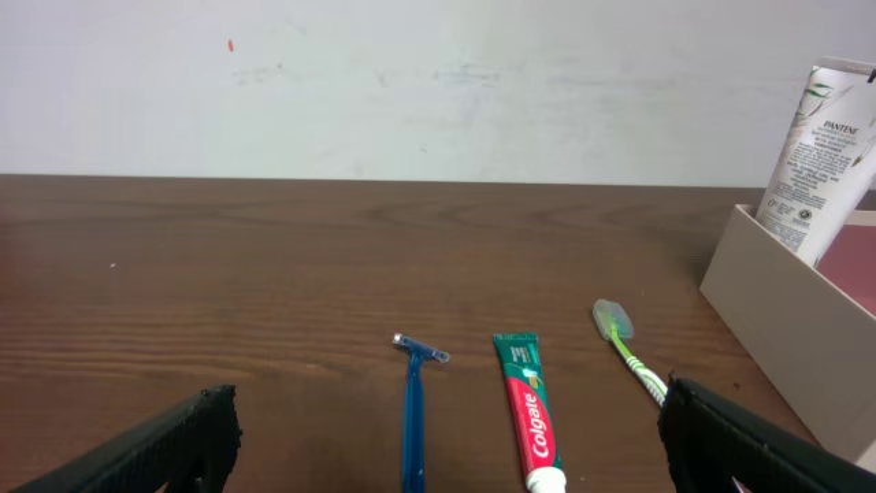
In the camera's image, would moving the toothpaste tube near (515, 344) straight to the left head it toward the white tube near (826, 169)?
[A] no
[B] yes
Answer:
A
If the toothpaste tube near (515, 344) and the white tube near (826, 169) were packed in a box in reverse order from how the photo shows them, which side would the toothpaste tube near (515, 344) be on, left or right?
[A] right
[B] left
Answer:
A
